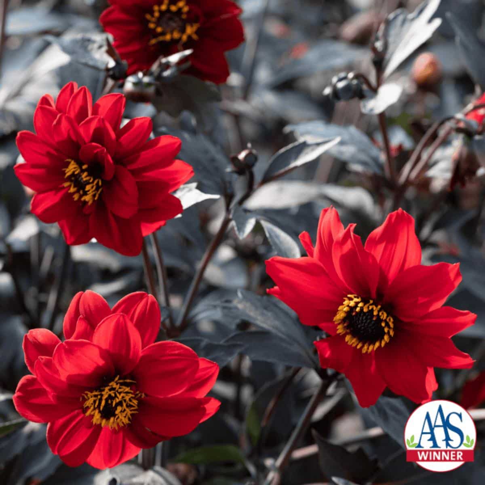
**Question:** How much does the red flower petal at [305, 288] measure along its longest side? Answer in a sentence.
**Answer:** At full length, the red flower petal at [305, 288] measures close to 3.1 centimetres.

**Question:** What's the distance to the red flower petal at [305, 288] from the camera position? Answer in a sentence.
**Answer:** Relative to the camera, the red flower petal at [305, 288] sits at a depth of 34.7 centimetres.

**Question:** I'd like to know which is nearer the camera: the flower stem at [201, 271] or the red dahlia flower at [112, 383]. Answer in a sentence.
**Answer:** Of the flower stem at [201, 271] and the red dahlia flower at [112, 383], the one in front from the camera's view is the red dahlia flower.

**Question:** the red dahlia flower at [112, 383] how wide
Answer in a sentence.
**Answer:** The real-world width of the red dahlia flower at [112, 383] is close to 7.0 centimetres.

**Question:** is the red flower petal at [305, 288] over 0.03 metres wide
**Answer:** No.

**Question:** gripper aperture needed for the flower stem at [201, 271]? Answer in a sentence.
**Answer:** The true width of the flower stem at [201, 271] is 0.3 centimetres.

